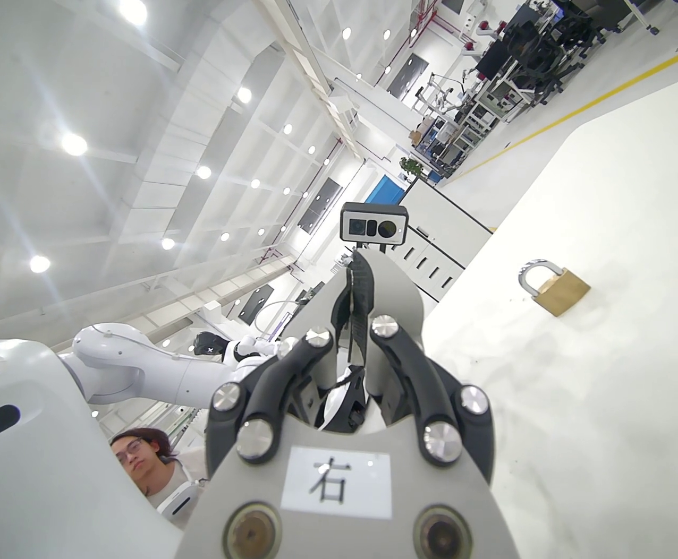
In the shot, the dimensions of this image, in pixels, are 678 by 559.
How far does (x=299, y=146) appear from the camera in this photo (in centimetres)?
600.6

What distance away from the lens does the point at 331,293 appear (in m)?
0.119

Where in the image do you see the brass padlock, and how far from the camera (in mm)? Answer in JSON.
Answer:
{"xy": [553, 289], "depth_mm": 251}

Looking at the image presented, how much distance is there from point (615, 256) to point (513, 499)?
244mm

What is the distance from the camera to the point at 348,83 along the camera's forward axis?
499.5 cm

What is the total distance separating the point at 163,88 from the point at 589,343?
451.4 cm

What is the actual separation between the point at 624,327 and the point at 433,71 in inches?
311.15

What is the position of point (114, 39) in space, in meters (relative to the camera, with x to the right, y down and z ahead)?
(-2.333, -2.477, 2.228)

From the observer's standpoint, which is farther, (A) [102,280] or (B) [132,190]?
(A) [102,280]

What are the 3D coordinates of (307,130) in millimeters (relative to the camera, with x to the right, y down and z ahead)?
(-742, -3638, 5997)

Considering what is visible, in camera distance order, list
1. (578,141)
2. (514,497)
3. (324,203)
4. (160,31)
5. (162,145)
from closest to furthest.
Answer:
(514,497), (578,141), (160,31), (162,145), (324,203)

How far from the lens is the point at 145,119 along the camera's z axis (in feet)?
10.475

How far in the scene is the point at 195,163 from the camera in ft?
13.350

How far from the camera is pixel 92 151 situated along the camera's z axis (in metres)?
2.749

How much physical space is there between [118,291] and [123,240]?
1106 millimetres

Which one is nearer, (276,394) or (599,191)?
(276,394)

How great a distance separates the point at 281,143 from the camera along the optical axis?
5.519 meters

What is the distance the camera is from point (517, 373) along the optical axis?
26.6cm
